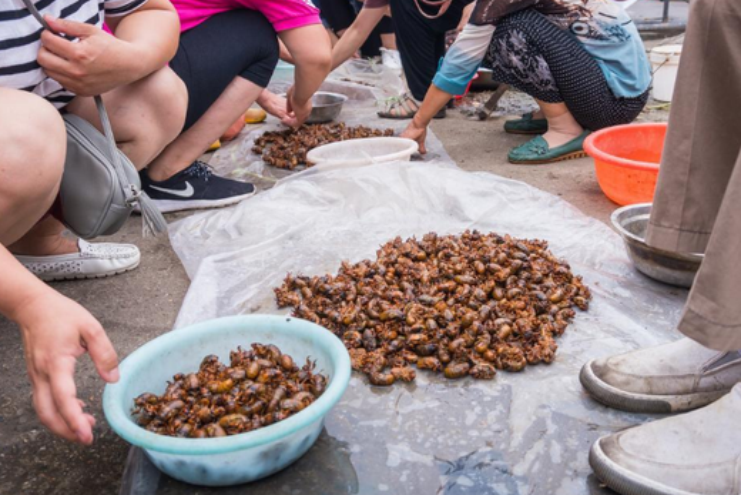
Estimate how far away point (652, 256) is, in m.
2.17
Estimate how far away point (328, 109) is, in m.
4.73
